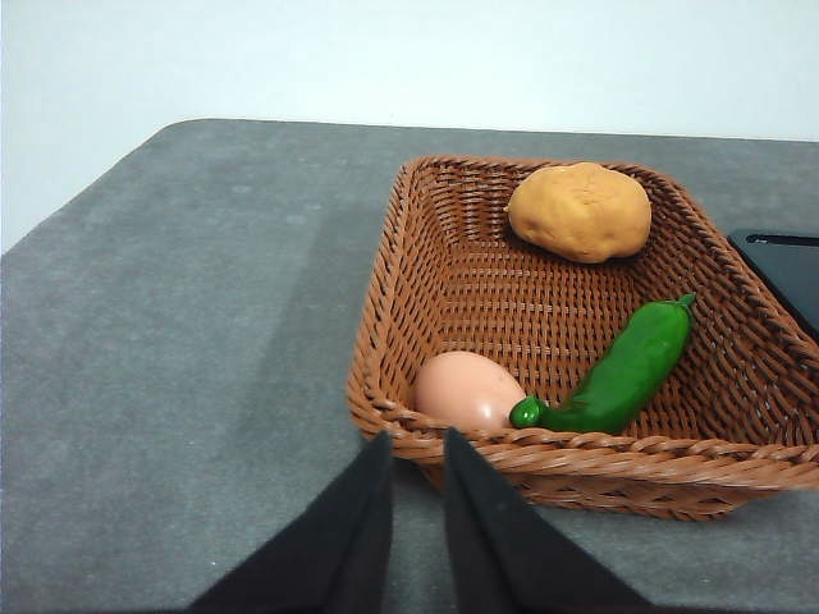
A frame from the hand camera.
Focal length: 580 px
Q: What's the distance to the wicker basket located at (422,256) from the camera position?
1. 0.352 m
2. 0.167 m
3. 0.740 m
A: 1
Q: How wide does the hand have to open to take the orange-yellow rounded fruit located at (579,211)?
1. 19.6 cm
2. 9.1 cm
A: 2
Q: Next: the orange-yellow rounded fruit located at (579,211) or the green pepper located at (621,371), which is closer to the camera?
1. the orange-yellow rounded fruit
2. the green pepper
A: 2
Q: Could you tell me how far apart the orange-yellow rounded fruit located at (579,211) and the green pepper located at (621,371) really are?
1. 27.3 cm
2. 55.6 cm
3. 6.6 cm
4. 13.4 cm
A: 4
